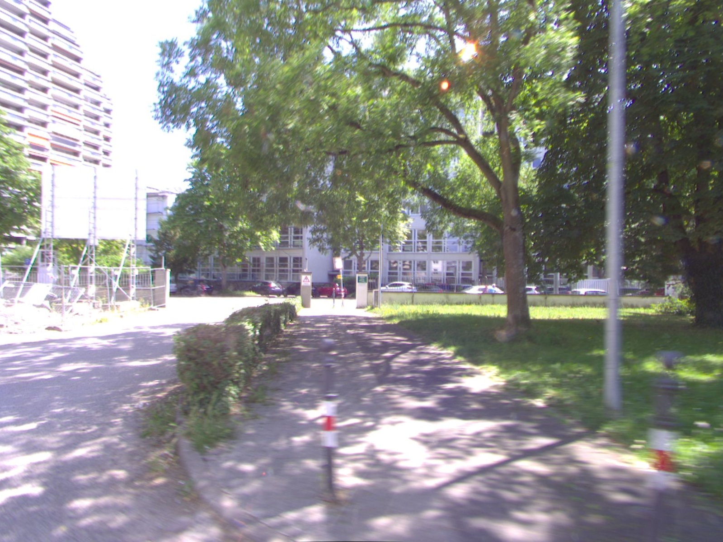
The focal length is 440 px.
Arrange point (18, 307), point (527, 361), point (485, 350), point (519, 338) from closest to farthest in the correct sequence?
point (527, 361) → point (485, 350) → point (519, 338) → point (18, 307)

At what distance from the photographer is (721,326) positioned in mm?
13509

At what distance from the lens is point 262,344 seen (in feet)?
26.0

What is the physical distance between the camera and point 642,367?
6903 mm

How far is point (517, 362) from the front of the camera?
7193 mm

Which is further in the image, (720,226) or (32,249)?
(32,249)

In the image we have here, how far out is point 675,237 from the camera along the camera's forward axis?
12.0 m

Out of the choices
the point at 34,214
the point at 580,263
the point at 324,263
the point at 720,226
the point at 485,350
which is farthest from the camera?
the point at 324,263

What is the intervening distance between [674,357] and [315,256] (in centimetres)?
4680

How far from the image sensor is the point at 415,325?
41.5ft

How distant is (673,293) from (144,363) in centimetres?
2853

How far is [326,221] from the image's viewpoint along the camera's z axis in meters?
16.2

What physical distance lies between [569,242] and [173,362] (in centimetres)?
1226

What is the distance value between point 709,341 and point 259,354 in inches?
391

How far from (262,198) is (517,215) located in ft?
20.8

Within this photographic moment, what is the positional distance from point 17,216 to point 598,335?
29.7m

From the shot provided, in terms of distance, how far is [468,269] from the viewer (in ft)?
189

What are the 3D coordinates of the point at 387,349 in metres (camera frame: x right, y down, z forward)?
(0.51, 1.47, 8.61)

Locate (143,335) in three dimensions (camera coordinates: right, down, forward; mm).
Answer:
(-6154, 1759, 12323)

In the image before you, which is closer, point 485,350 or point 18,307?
point 485,350

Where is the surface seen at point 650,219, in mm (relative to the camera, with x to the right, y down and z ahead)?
(8187, -1386, 12852)

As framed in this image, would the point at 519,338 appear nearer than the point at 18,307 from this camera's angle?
Yes

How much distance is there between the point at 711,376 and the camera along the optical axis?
6.45 m
